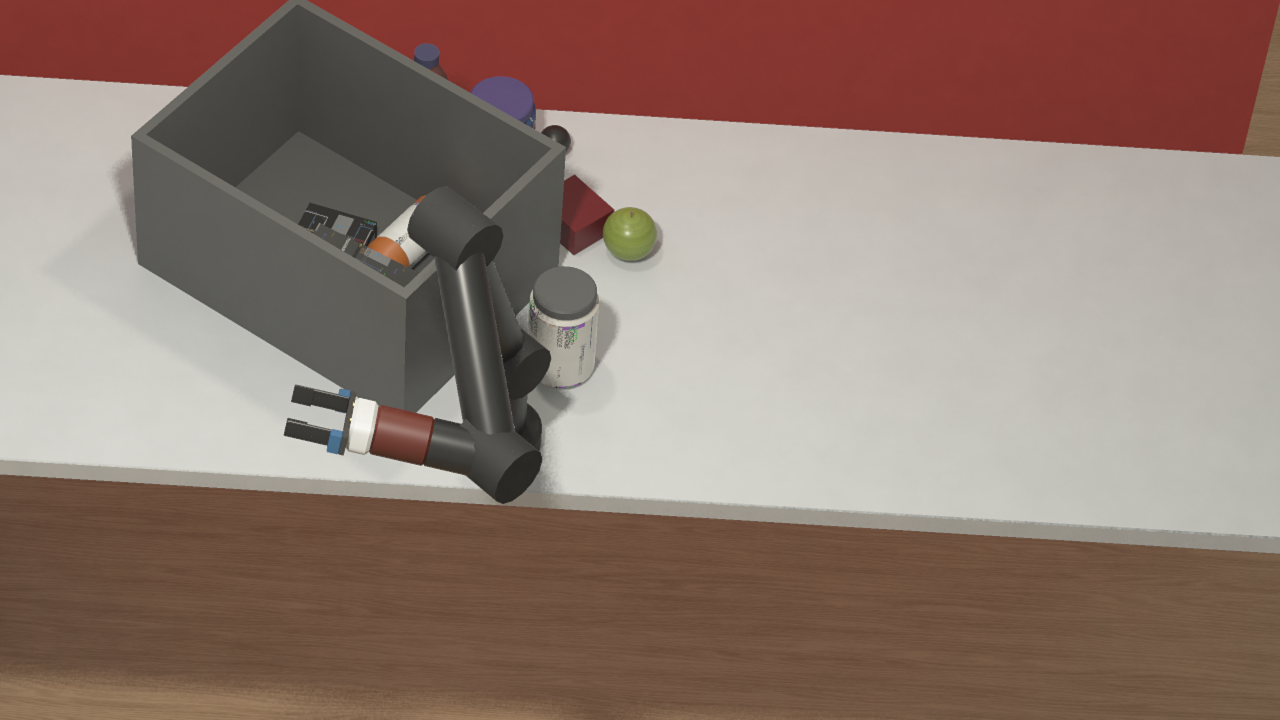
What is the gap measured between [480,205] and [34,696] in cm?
100.4

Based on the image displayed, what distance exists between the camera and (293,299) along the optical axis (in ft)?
15.251

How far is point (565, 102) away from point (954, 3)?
543 mm

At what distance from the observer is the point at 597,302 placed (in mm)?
4656

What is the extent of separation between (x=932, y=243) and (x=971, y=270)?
0.062m

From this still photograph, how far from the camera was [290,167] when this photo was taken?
492.3 cm

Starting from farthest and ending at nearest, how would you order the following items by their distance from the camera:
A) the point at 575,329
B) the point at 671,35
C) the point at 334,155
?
the point at 671,35
the point at 334,155
the point at 575,329

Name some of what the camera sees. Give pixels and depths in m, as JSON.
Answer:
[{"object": "block", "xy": [582, 215], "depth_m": 4.847}]

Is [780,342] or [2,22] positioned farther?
[2,22]

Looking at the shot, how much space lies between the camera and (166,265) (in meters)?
4.773

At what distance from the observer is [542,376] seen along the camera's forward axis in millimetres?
4556

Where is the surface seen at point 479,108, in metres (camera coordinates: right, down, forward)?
(-0.187, -0.293, 4.707)

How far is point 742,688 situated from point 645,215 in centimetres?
84.2

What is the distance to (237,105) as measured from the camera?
15.742ft

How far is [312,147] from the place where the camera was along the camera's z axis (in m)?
4.947

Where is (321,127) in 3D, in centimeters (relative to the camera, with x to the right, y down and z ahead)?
(-38.8, -28.3, 492.9)

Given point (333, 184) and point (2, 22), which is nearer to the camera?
point (333, 184)

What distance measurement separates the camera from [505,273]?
4704 mm
